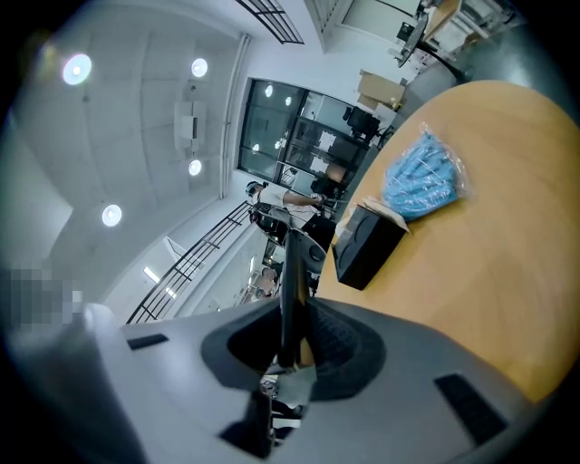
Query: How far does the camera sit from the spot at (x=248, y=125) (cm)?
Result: Approximately 412.1 cm.
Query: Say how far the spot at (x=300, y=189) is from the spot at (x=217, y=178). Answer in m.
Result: Approximately 3.464 m.
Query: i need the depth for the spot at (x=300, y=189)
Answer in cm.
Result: Approximately 509.3 cm.
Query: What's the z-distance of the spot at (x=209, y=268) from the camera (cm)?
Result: Approximately 307.4 cm.
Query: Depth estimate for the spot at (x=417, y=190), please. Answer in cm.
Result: Approximately 22.7 cm.
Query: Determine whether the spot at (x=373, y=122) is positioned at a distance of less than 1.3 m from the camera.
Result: No.
